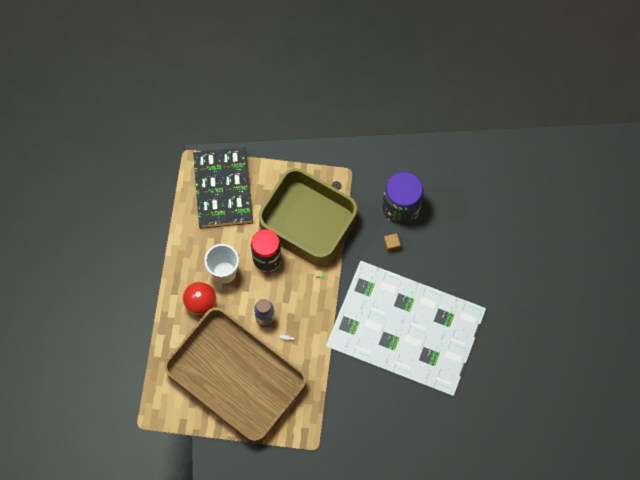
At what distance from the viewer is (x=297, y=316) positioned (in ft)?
9.360

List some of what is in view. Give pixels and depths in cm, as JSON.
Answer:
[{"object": "tray", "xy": [235, 375], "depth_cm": 280.8}]

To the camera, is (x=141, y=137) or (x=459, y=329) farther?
(x=141, y=137)

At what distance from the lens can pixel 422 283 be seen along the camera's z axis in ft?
9.450

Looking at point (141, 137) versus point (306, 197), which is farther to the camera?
point (141, 137)

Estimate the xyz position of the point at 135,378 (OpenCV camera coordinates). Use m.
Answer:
(-0.503, 0.378, 3.528)

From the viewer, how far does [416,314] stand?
2855 mm

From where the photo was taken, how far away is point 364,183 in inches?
116.29

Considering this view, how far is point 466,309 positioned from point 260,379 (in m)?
0.480

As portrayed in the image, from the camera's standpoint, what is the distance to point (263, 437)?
8.969 ft

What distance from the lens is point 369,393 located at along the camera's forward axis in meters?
2.803

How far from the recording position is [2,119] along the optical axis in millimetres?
3764

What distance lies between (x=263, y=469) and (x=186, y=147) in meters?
0.761

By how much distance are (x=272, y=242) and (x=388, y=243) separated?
0.272 m

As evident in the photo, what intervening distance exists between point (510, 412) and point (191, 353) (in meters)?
0.704

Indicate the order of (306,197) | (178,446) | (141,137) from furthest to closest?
(141,137) → (178,446) → (306,197)

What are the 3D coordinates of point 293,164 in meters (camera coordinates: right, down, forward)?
(-0.061, -0.173, 2.965)

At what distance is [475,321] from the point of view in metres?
2.850
